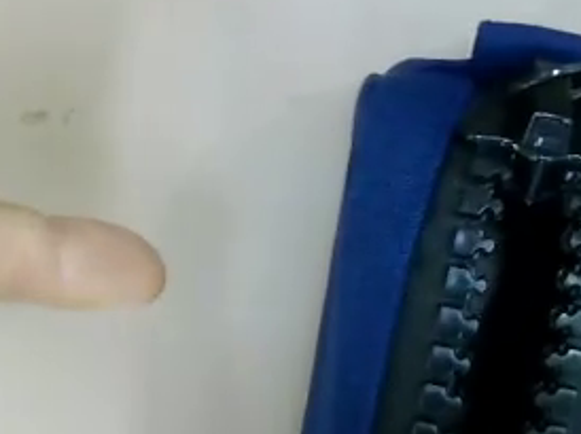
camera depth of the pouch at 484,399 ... 14.9 cm
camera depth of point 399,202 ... 15.1 cm
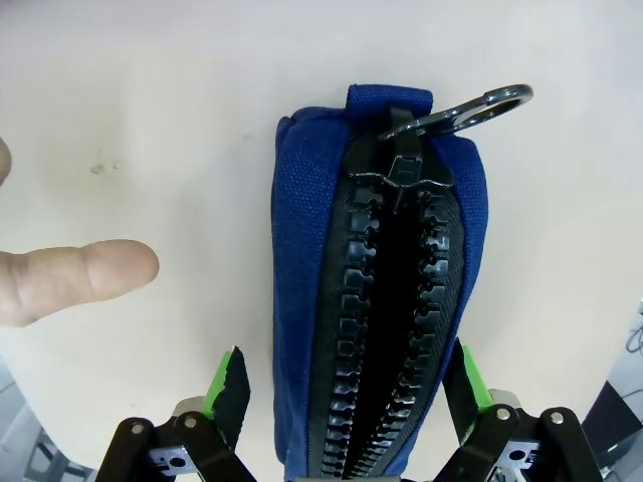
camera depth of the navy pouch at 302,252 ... 10.6 cm
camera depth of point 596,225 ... 21.0 cm
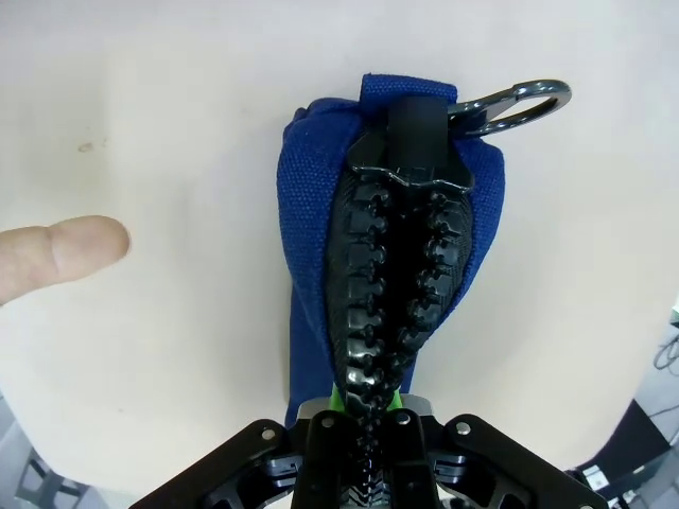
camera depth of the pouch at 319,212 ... 9.6 cm
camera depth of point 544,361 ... 24.7 cm
